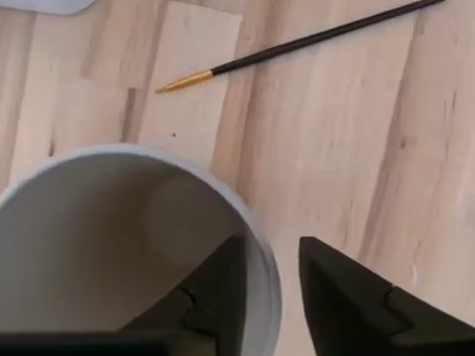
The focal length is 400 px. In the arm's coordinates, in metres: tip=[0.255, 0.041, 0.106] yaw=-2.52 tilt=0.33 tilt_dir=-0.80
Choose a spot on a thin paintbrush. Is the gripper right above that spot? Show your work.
Thin paintbrush: at (261, 56)
Where the gripper would land: (275, 257)
Gap right in the image ~ -0.003 m
Gap up in the image ~ 0.088 m
Image right, in the arm's axes = (cos(yaw), sin(yaw)) = (cos(-2.52), sin(-2.52)) = (-0.813, -0.582)
Image up, in the arm's axes = (-sin(yaw), cos(yaw)) = (0.582, -0.813)
Move = gap right * image right + gap up * image up = -0.003 * (-0.813, -0.582) + 0.088 * (0.582, -0.813) = (0.054, -0.070) m
Goal = tip + move = (0.255, 0.041) + (0.054, -0.070) = (0.309, -0.029) m
Length of the move = sqrt(0.054**2 + (-0.070)**2) = 0.088 m
Lined up (within 0.02 m)? 0.088 >= 0.02, so no
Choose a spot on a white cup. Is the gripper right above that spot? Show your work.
White cup: at (102, 229)
Where the gripper would land: (275, 257)
Gap right in the image ~ -0.071 m
Gap up in the image ~ 0.000 m
Image right, in the arm's axes = (cos(yaw), sin(yaw)) = (cos(-2.52), sin(-2.52)) = (-0.813, -0.582)
Image up, in the arm's axes = (-sin(yaw), cos(yaw)) = (0.582, -0.813)
Move = gap right * image right + gap up * image up = -0.071 * (-0.813, -0.582) + 0.000 * (0.582, -0.813) = (0.058, 0.041) m
Goal = tip + move = (0.255, 0.041) + (0.058, 0.041) = (0.313, 0.082) m
Length of the move = sqrt(0.058**2 + 0.041**2) = 0.071 m
Lined up (within 0.02 m)? 0.071 >= 0.02, so no
